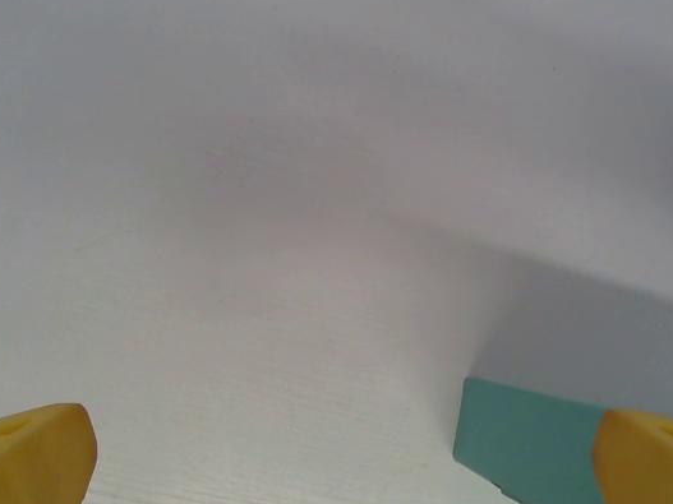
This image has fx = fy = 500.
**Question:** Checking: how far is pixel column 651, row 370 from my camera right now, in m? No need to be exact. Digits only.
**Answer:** 0.27

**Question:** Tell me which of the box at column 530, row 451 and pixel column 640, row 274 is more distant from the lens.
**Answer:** pixel column 640, row 274

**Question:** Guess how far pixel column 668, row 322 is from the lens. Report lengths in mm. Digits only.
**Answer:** 278

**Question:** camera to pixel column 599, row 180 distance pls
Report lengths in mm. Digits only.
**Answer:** 275

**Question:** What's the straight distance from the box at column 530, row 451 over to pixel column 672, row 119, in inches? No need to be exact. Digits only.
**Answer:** 9

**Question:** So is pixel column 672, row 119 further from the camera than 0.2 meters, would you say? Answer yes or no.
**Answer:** Yes

